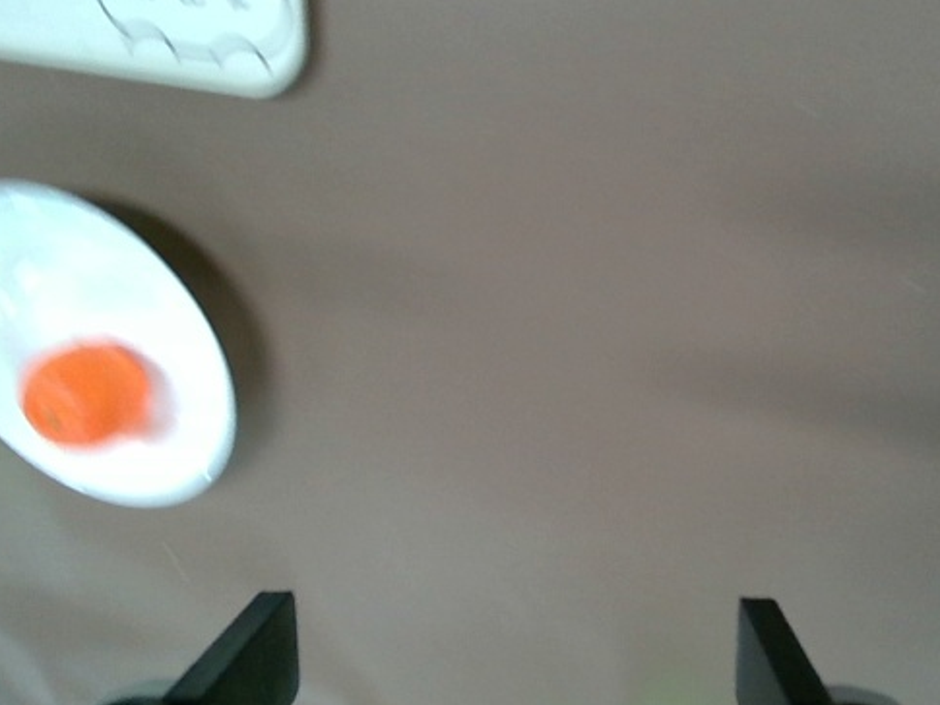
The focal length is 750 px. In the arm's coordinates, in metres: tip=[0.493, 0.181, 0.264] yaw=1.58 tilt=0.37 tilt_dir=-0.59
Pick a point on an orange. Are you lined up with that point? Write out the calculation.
Orange: at (88, 396)
Where the gripper would land: (655, 251)
Offset right in the image: about -0.350 m
Offset up in the image: about -0.100 m
Image right, in the arm's axes = (cos(yaw), sin(yaw)) = (cos(1.58), sin(1.58)) = (-0.009, 1.000)
Image up, in the arm's axes = (-sin(yaw), cos(yaw)) = (-1.000, -0.009)
Move = offset right * image right + offset up * image up = -0.350 * (-0.009, 1.000) + (-0.100) * (-1.000, -0.009) = (0.103, -0.349) m
New position = tip + move = (0.493, 0.181) + (0.103, -0.349) = (0.596, -0.168) m
Distance to move = sqrt(0.103^2 + (-0.349)^2) = 0.364 m
Lined up (within 0.02 m)? 0.364 >= 0.02, so no
